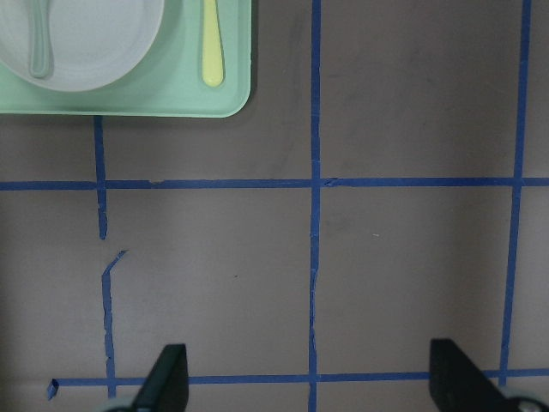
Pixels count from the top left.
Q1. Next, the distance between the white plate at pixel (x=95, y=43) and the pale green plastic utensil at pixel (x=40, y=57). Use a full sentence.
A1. The actual distance between the white plate at pixel (x=95, y=43) and the pale green plastic utensil at pixel (x=40, y=57) is close to 6.1 cm.

